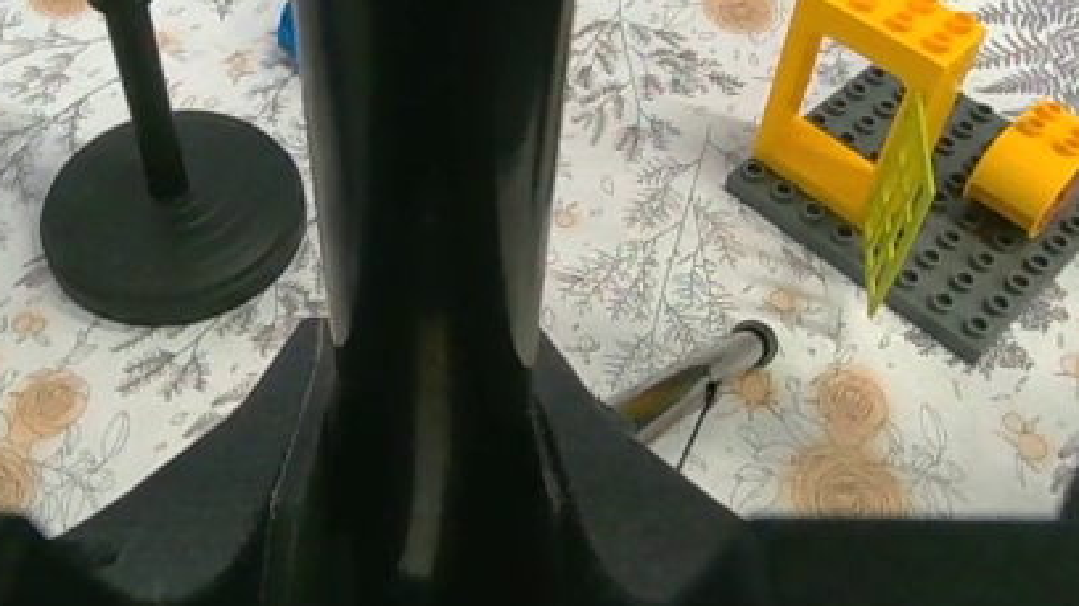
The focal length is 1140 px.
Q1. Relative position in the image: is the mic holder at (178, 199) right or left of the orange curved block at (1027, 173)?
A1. left

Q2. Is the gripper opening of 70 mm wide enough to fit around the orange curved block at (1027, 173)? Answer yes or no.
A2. yes

